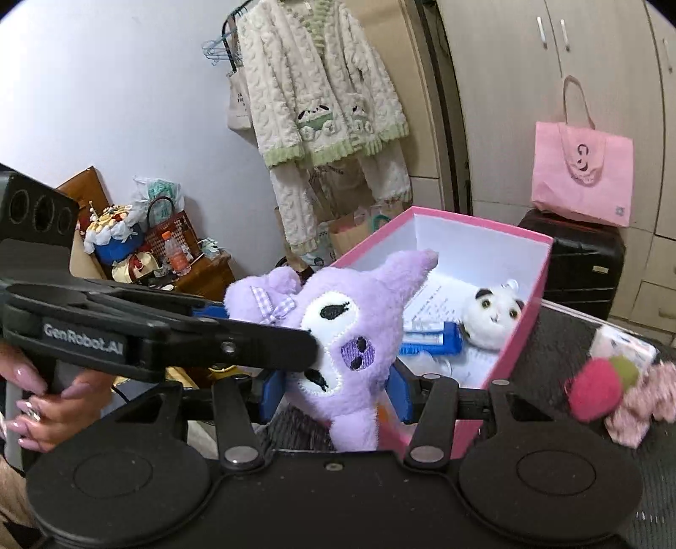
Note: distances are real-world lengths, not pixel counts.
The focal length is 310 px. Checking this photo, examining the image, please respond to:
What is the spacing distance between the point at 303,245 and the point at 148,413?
1053 mm

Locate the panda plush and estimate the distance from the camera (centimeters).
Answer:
(491, 314), 29.0 centimeters

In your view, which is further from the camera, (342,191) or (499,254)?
(342,191)

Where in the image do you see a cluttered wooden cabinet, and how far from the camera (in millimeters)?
(202, 274), 1091 millimeters

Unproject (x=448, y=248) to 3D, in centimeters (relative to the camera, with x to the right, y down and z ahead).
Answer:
(16.3, -6.4, 42.2)

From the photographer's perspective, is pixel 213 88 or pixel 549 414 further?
pixel 213 88

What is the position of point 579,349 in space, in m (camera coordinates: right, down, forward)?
(0.300, 0.068, 0.292)

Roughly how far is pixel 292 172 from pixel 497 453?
40.61 inches

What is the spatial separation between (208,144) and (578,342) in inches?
59.73

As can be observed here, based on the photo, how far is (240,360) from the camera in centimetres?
11.4

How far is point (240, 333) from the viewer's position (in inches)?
4.47

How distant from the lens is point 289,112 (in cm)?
82.6

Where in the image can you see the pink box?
(523, 320)

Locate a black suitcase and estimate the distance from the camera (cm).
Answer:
(583, 262), 66.4 cm

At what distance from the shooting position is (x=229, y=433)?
0.06 meters

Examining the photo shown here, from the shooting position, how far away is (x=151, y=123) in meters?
1.05

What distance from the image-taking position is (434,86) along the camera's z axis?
98.8 cm

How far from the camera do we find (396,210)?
1240 millimetres

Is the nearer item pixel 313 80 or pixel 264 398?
pixel 264 398

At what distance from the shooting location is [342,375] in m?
0.13

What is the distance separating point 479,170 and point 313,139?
56.9 centimetres
